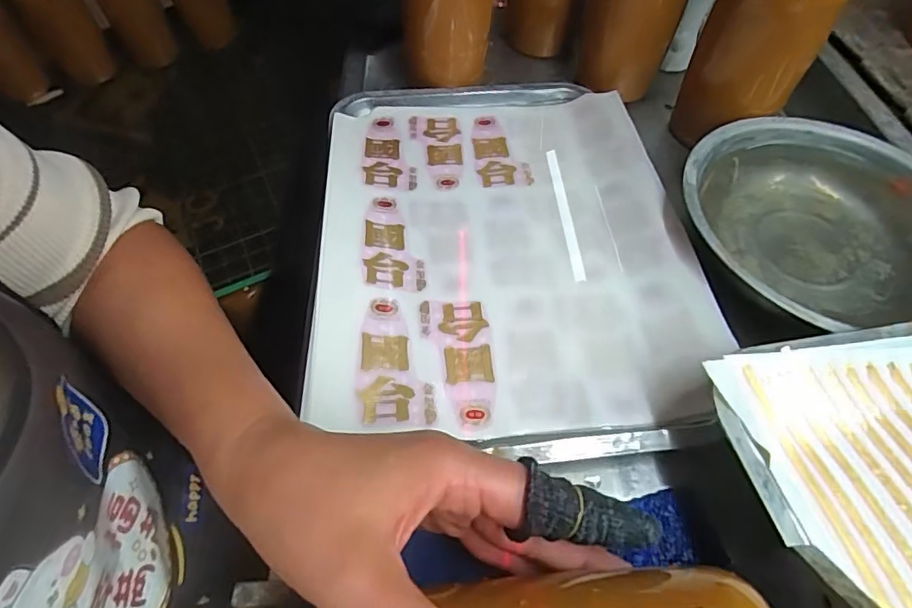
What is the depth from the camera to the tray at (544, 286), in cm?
41.1
